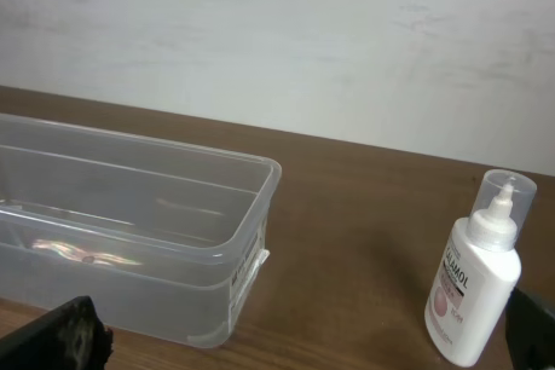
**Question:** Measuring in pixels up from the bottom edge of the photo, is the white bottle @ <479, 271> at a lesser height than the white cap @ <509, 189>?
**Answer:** yes

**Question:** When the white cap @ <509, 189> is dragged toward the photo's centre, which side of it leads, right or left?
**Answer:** left

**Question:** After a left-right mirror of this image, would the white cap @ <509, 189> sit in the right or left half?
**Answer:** left

